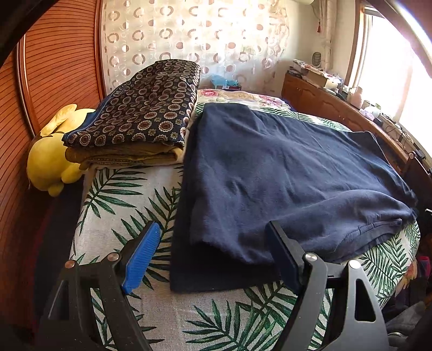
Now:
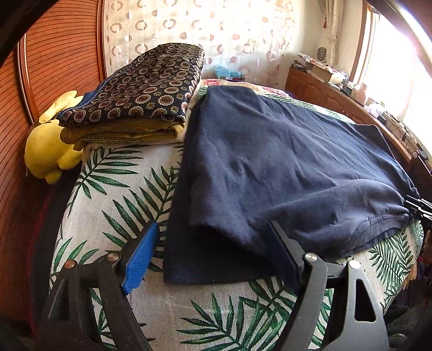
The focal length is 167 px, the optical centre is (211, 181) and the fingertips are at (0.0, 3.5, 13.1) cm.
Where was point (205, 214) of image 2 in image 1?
[203, 232]
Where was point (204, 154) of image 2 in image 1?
[202, 176]
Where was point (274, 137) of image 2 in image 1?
[267, 154]
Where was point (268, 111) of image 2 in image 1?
[262, 127]
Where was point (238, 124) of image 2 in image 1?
[233, 144]
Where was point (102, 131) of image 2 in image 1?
[106, 154]
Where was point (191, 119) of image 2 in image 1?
[189, 139]
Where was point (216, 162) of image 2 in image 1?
[213, 184]
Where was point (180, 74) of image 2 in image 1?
[177, 96]
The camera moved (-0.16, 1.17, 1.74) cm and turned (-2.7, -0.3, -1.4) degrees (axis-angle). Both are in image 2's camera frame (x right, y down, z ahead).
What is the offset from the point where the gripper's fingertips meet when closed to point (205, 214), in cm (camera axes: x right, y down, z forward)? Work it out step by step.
Match in image 1: (203, 232)
Lens distortion: too large to triangulate
Depth ≈ 10.3 cm
Right of the camera = (x - centre x) × depth / focal length = (205 - 211) × 10.3 / 167 = -0.4 cm
Down from the camera = (y - centre y) × depth / focal length = (214 - 181) × 10.3 / 167 = 2.0 cm
Offset = (right, down, depth) - fingertips = (-0.4, 2.0, 10.3) - (0.0, 3.5, 13.1) = (-0.4, -1.5, -2.8) cm
If I closed now, would that point be between the fingertips? no
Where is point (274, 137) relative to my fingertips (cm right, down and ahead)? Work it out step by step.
Match in image 1: (267, 154)
Lens distortion: too large to triangulate
Depth ≈ 18.6 cm
Right of the camera ≈ 7.6 cm
Down from the camera ≈ -5.4 cm
Offset = (right, down, depth) - fingertips = (7.6, -5.4, 18.6) - (0.0, 3.5, 13.1) = (7.6, -8.9, 5.5) cm
If I closed now, would that point be between the fingertips? no
